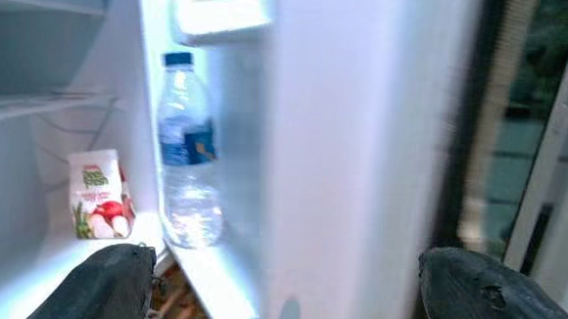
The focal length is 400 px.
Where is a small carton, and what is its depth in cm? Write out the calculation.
Pixel: (98, 193)
Edges: (96, 151), (105, 238)
Size in the image = √((105 − 96)² + (238 − 151)²) = 87 px
Physical size ≈ 11.9 cm
Depth = focal length × physical size ÷ size in the image = 400 × 11.9 ÷ 87 = 54.7 cm
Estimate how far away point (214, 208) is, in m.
0.481
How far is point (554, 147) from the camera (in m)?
1.024
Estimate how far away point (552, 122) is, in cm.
100.0
